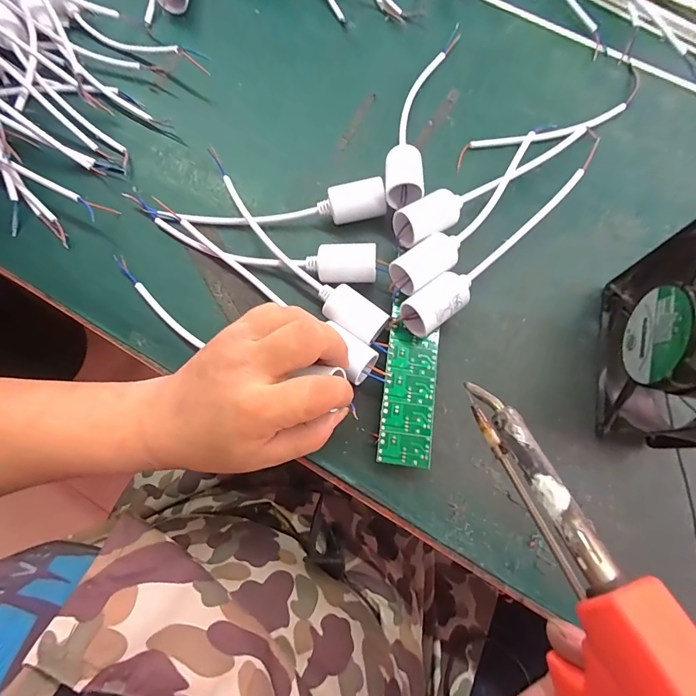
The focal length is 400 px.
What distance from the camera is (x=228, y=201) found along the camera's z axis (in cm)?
32.6

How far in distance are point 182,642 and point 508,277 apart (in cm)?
30.6

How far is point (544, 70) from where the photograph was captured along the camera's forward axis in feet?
1.206

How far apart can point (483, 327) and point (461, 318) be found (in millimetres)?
18

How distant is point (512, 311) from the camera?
1.017ft

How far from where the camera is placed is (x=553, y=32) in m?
0.383

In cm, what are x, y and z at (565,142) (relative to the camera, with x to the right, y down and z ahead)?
(17.9, -16.9, 32.6)

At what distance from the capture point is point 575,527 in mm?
165

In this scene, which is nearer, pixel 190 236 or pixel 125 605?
pixel 125 605

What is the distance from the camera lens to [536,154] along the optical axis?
1.072ft

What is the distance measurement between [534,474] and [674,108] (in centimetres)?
37.9

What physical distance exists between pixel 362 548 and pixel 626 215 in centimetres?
36.6

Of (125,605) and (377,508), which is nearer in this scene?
(125,605)

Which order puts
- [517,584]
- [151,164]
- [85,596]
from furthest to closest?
[151,164] → [517,584] → [85,596]

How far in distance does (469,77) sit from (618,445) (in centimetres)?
33.7

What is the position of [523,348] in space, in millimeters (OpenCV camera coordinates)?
(133, 1, 300)

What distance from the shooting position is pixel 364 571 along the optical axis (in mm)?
336

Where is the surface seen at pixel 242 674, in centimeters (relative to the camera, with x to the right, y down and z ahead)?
(-4.2, 13.1, 15.8)

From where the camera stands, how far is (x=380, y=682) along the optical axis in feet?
0.861

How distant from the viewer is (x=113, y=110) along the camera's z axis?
350 mm

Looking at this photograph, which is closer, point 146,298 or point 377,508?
point 377,508

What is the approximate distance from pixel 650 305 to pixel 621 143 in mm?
183

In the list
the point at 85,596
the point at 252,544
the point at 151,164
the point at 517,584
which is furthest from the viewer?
the point at 151,164
